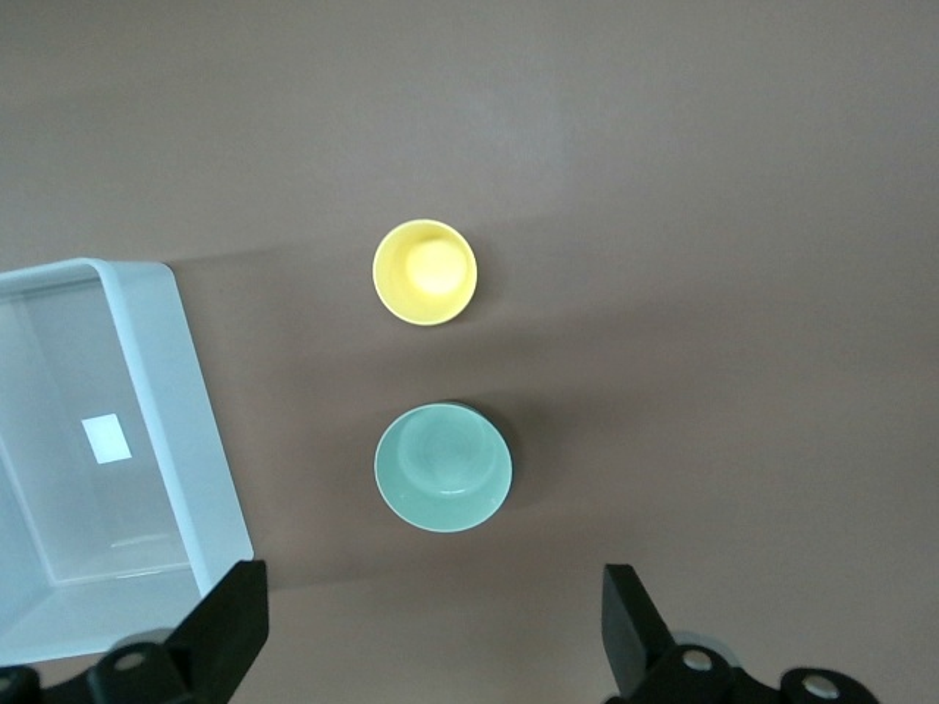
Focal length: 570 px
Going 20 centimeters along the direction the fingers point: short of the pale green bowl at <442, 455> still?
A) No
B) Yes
B)
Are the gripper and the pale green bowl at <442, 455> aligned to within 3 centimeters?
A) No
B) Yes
A)
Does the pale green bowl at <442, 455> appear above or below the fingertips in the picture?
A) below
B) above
B)
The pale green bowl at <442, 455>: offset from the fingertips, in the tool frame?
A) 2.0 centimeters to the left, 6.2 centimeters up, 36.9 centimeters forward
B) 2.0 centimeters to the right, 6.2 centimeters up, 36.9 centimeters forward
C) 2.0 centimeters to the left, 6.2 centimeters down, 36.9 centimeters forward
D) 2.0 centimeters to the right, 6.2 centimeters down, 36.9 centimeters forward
C)
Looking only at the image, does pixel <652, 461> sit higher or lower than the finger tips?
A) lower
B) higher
B)
